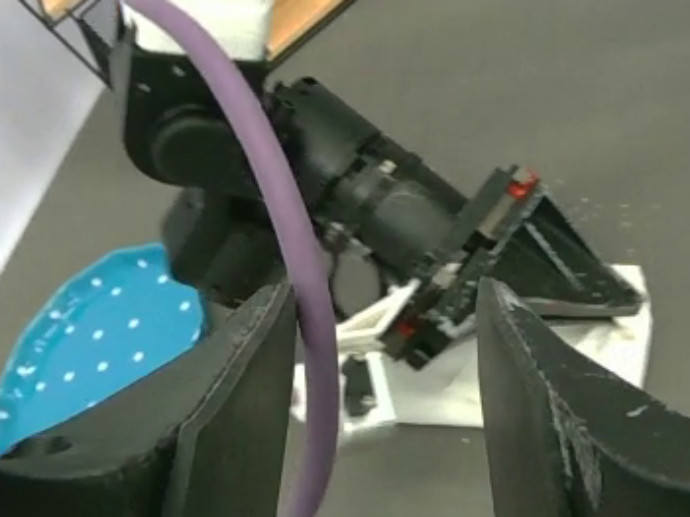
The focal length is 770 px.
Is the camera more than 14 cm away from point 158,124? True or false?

True

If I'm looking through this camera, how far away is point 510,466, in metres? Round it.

Somewhere near 0.11 m.

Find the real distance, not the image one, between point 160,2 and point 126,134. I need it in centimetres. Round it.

About 6 cm.

